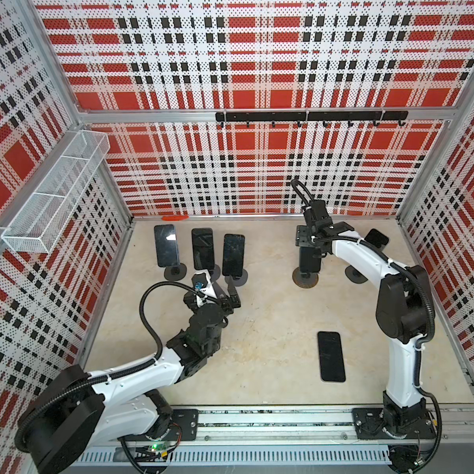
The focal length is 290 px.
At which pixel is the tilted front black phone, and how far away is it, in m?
(331, 364), 0.843 m
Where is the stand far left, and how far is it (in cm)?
(173, 273), 105.2 cm
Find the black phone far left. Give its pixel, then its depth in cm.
(162, 234), 99.2 cm
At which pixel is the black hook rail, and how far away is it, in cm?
(375, 116), 89.4 cm
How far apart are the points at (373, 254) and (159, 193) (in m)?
0.89
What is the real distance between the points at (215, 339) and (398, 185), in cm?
94.9
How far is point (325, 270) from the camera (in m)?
1.06
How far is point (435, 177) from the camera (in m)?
1.05
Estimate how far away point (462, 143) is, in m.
0.92
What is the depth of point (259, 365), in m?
0.85
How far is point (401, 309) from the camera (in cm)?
54.0
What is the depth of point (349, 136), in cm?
99.7
